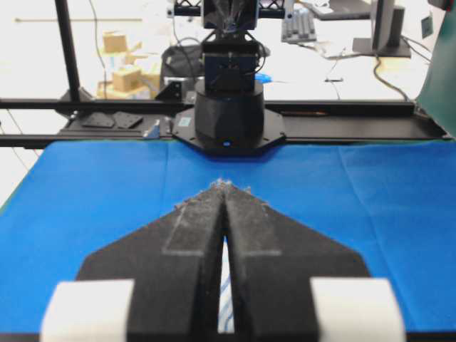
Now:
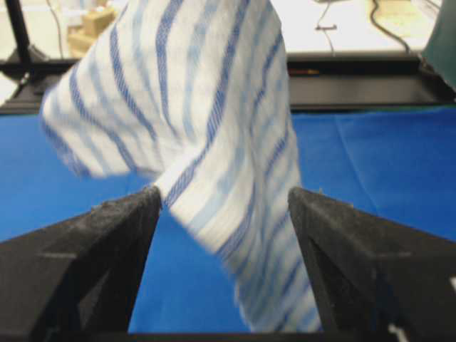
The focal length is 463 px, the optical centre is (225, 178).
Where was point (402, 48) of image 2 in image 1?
[401, 97]
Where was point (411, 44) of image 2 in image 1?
[409, 94]
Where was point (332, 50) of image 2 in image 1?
[338, 98]
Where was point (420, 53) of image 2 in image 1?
[414, 100]
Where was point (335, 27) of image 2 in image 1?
[341, 79]
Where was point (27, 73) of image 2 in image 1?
[76, 110]
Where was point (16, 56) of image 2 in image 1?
[67, 96]
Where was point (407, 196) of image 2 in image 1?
[398, 208]
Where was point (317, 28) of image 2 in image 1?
[326, 80]
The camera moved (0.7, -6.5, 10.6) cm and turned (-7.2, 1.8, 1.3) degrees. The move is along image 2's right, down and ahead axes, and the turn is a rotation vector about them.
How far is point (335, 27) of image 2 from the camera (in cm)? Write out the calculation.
Same point in image 1: (341, 79)
Lens distortion: small
Without the rotation = (341, 79) rotated by (7.2, -1.8, -1.3) degrees = (327, 15)
Parallax in y = 15 − 27 = -12 px
Pixels from centre = 15 − 178 = -163 px
Depth = (focal length × move down − pixels from centre × move ahead) / parallax = (463 × (-6.5) − (-163) × 10.6) / (-12) = (-3009.5 − (-1727.8)) / (-12) = -1281.7 / (-12) = 106.8 cm
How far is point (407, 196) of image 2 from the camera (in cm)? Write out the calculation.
Same point in image 1: (398, 208)
Lens distortion: small
Without the rotation = (398, 208) rotated by (7.2, -1.8, -1.3) degrees = (382, 146)
Parallax in y = 146 − 196 = -50 px
Pixels from centre = 146 − 178 = -32 px
Depth = (focal length × move down − pixels from centre × move ahead) / parallax = (463 × (-6.5) − (-32) × 10.6) / (-50) = (-3009.5 − (-339.2)) / (-50) = -2670.3 / (-50) = 53.4 cm
